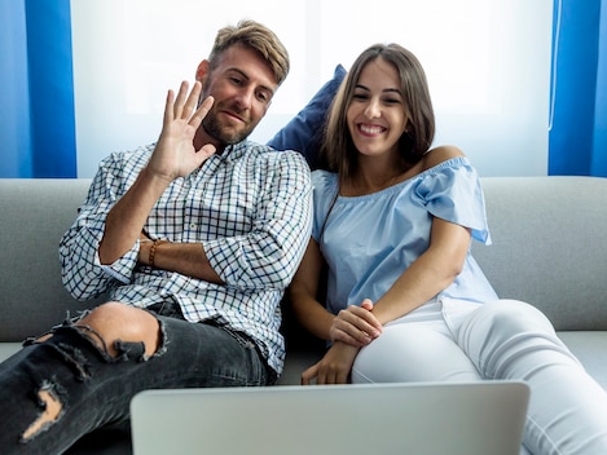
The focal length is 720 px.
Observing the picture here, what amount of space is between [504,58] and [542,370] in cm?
151

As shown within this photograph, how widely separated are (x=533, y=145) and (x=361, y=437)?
1.90 m

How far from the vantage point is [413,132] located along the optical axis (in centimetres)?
167

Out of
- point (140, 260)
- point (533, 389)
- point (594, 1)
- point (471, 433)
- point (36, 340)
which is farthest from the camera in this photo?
point (594, 1)

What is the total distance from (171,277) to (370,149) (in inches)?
20.7

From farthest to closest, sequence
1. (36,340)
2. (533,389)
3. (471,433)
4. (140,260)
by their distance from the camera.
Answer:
1. (140,260)
2. (36,340)
3. (533,389)
4. (471,433)

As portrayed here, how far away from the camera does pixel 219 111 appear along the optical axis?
1642 mm

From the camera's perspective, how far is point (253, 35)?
165 cm

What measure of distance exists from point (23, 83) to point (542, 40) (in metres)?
1.65

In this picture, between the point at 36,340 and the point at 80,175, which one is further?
the point at 80,175

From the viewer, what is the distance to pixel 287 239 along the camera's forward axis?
56.5 inches

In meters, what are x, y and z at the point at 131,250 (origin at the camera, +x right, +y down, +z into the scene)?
(-0.34, 0.04, 1.43)

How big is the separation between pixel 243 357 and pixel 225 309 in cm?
14

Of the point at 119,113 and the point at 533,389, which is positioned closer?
the point at 533,389

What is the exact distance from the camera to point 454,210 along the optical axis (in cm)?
151

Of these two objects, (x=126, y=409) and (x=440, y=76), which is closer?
(x=126, y=409)

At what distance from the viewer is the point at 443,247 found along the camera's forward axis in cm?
148

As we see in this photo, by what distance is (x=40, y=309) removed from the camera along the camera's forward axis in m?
1.75

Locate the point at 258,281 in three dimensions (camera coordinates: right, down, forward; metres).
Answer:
(-0.09, 0.11, 1.42)

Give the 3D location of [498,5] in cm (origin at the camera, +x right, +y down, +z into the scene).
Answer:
(63, -71, 229)

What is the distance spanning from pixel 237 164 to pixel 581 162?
4.19ft

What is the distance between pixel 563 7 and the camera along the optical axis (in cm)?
225

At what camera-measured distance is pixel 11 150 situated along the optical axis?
227cm
